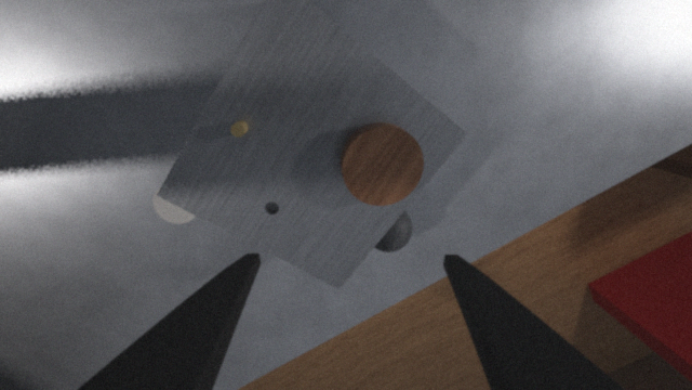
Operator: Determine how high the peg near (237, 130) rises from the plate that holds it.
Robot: 1.0 cm
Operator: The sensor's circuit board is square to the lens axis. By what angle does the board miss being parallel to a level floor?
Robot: 23 deg
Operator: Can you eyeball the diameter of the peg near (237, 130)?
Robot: 0.8 cm
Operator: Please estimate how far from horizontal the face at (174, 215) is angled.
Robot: 0 deg
